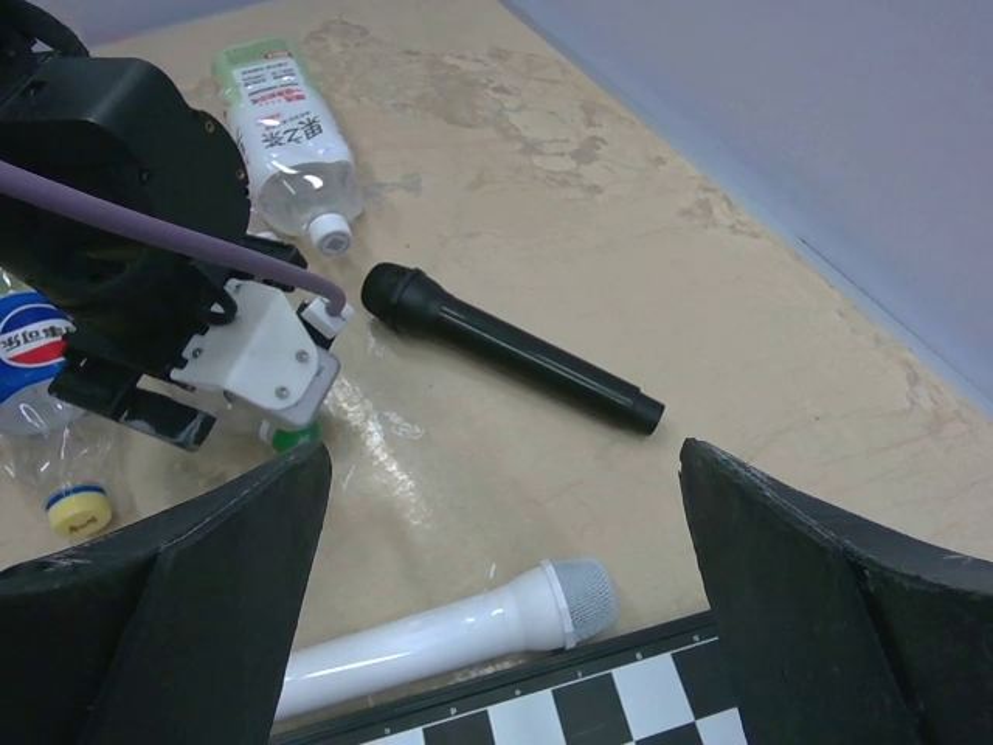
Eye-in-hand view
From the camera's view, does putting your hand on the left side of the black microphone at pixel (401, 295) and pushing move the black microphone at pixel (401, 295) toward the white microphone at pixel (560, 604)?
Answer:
yes
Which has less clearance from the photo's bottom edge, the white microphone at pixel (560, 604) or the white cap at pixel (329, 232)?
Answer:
the white microphone
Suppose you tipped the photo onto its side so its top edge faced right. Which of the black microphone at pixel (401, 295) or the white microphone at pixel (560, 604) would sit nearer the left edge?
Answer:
the white microphone
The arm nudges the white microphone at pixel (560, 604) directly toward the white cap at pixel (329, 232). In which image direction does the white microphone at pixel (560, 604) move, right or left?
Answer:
left
